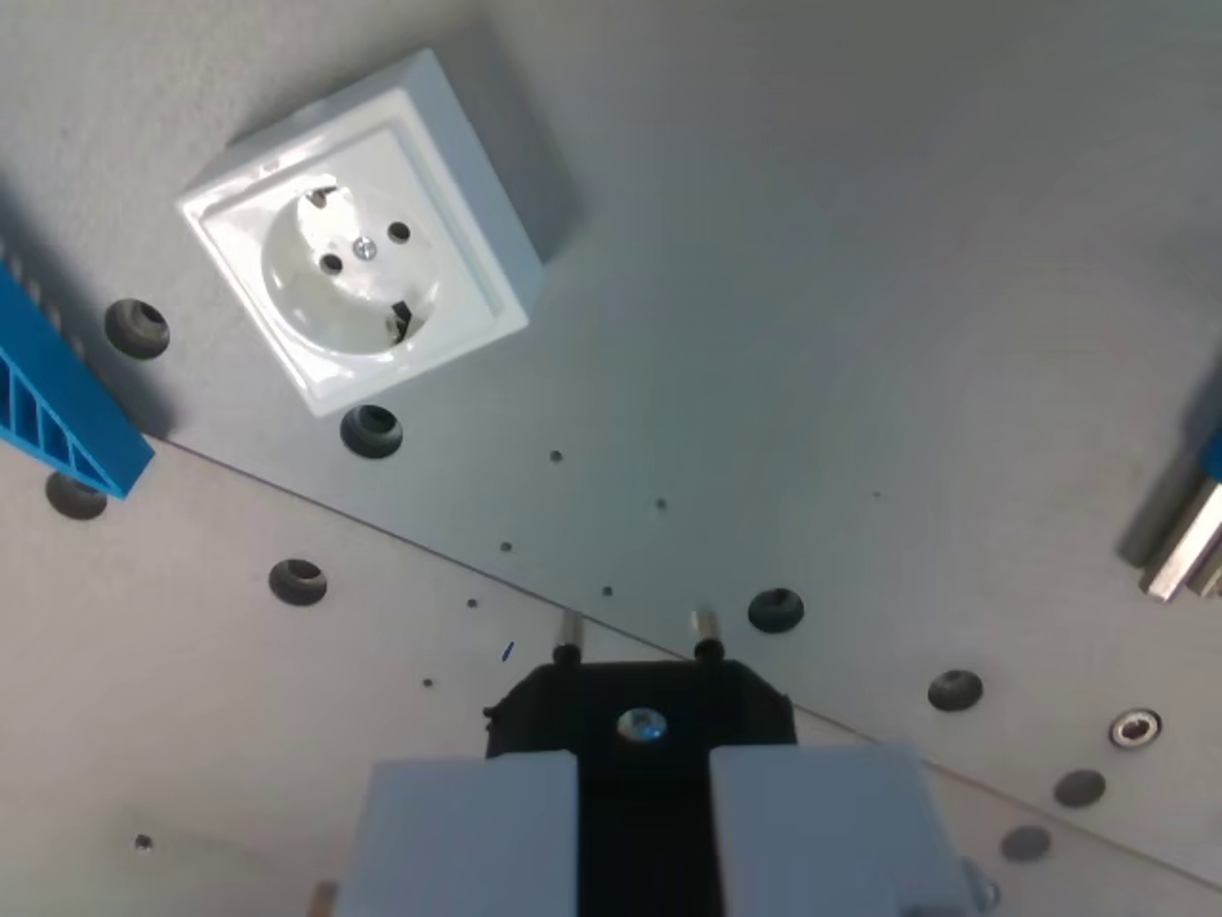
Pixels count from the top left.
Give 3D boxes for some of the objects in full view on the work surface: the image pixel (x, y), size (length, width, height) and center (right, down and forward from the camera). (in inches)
white power socket: [369, 234], [2.4, 2.4, 2.0], [-2.2, -2.2, 11.4] in

